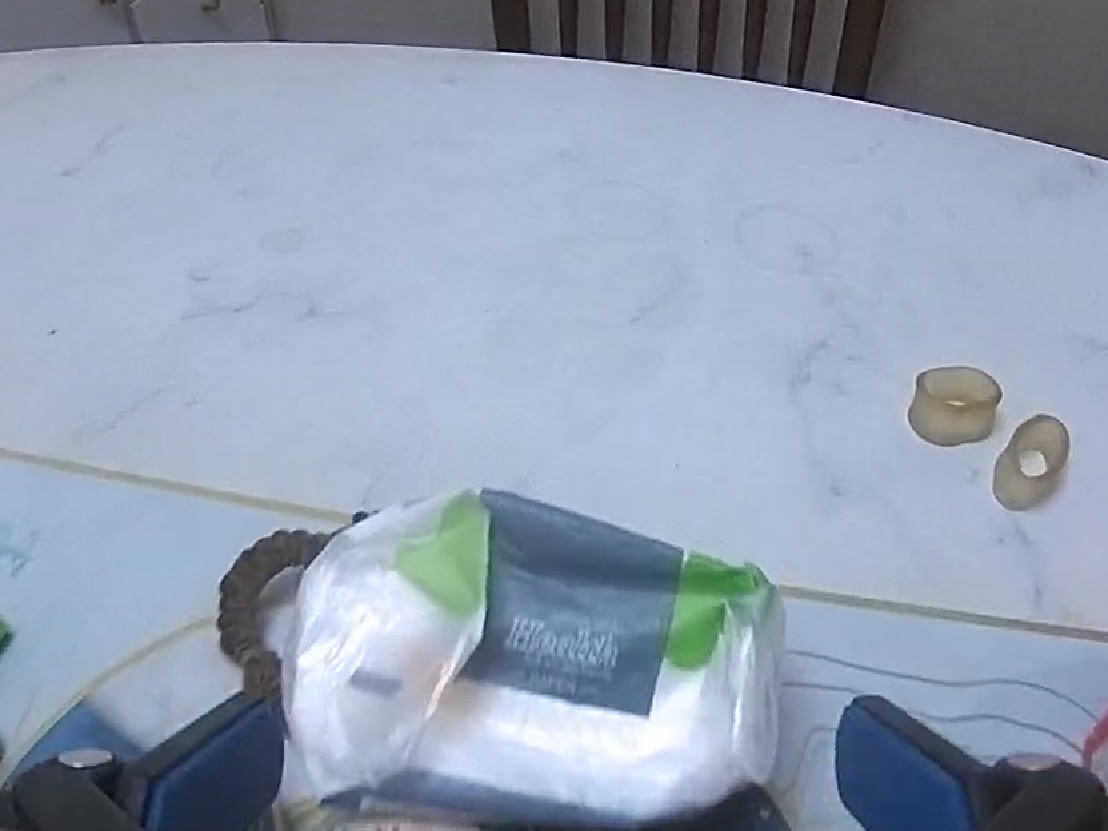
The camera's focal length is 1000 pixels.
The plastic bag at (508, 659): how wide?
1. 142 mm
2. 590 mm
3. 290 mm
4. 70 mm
4.
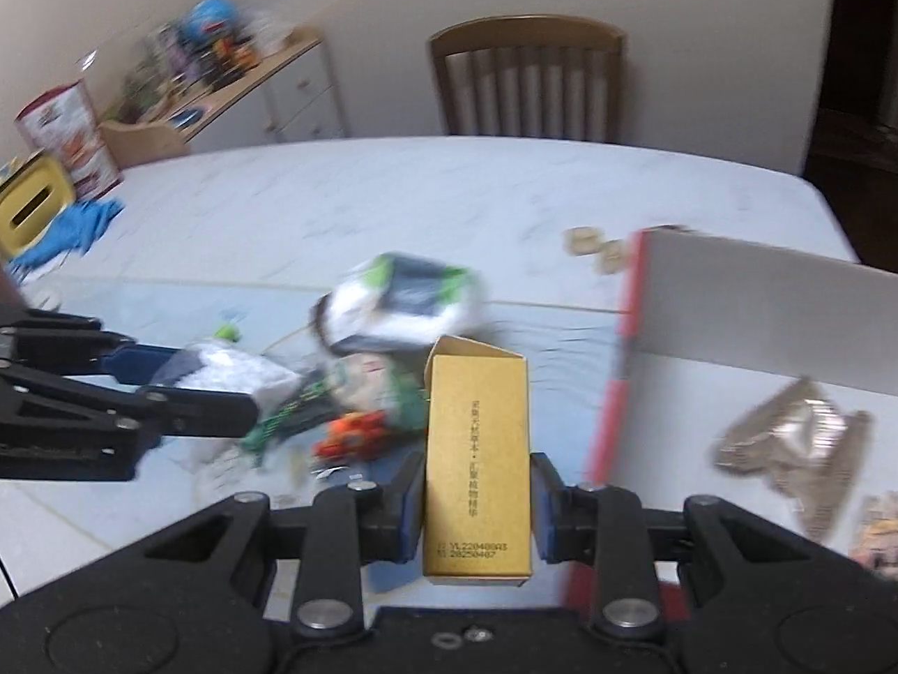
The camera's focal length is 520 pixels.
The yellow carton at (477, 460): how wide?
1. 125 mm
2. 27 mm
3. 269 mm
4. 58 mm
2.
